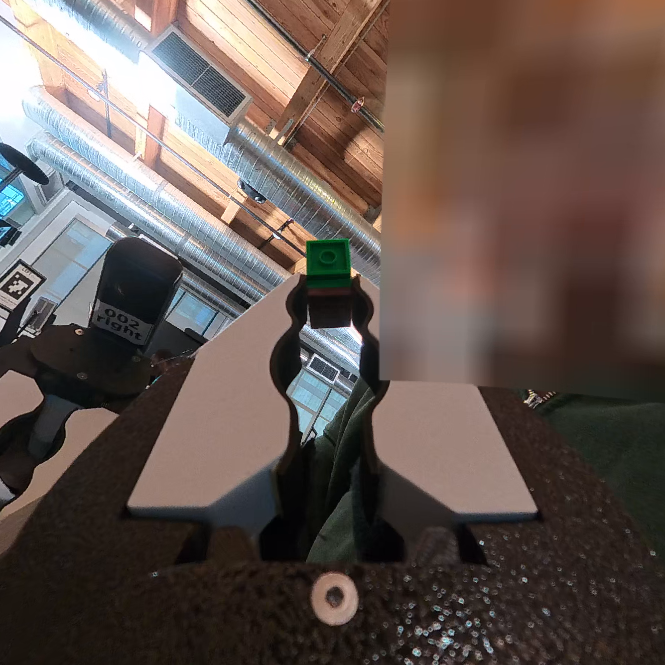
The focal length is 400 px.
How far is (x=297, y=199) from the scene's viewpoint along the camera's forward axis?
3210 millimetres

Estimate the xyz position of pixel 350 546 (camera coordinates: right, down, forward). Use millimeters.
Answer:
(13, 160, 307)

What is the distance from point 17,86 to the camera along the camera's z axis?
412.2cm

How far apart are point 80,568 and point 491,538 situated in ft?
0.194

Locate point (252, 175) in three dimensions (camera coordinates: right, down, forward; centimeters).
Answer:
(-64.2, -124.9, 313.3)

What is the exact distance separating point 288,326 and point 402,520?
0.176 feet

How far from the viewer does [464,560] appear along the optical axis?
6.3 centimetres

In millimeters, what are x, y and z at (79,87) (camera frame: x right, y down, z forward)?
(-2862, -2770, 4416)

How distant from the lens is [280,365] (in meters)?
0.097

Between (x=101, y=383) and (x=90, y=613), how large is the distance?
0.237m

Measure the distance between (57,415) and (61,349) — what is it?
0.041 metres

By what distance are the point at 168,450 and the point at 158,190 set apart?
5362 mm

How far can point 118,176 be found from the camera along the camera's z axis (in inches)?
186.92

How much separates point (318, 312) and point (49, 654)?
0.114 meters

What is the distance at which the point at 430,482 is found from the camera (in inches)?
2.69

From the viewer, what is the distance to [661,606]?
54mm

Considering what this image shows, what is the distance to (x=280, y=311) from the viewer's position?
11.1 centimetres

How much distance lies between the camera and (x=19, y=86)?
414.3 cm
